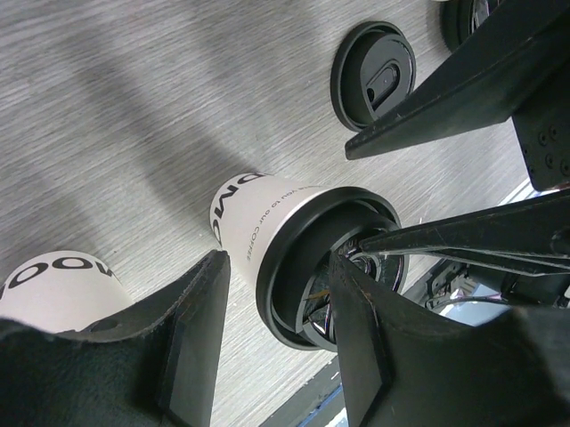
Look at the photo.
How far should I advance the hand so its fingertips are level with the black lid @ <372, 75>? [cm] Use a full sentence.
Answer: The remaining forward travel before the fingers are even with the black lid @ <372, 75> is 17.7 centimetres.
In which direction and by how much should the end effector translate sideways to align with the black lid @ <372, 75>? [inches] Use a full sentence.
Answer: Measured sideways from the fingers, the position of the black lid @ <372, 75> is 2.9 inches right.
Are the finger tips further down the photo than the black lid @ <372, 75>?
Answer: Yes.
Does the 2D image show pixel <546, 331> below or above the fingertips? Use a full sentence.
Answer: In the 2D image, pixel <546, 331> is below the fingertips.
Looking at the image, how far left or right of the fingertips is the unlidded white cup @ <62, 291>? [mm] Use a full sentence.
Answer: In the left-right direction, the unlidded white cup @ <62, 291> is displaced from the claw by 101 millimetres left.
